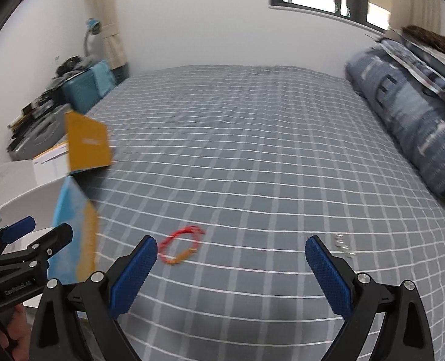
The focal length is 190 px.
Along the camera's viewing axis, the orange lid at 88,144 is 13.2 in out.
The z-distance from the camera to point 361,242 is 9.9 in.
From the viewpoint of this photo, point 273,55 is 34.2 in away.
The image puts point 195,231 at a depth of 12.0 in.
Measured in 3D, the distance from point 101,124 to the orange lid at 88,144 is 4.2 in.
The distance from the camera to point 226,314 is 8.2 in.
